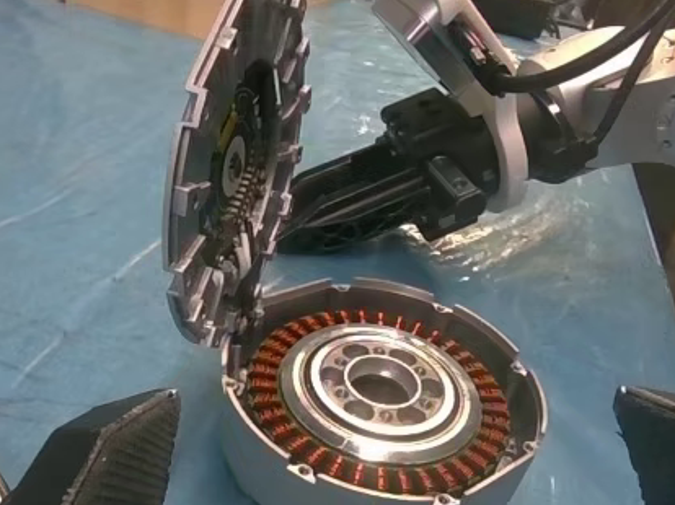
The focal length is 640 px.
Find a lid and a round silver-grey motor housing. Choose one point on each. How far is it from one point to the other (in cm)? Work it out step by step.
Lid: pixel (235, 145), depth ≈ 16.1 cm
Round silver-grey motor housing: pixel (380, 406), depth ≈ 17.8 cm
Difference across the image ≈ 7.7 cm
Depth difference = 17.8 − 16.1 = 1.7 cm
Straight-line distance = √(difference across the image² + depth difference²) = √(7.7² + 1.7²) = 7.9 cm
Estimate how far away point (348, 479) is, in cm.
16.0
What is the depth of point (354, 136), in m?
0.412
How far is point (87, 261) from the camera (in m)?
0.255
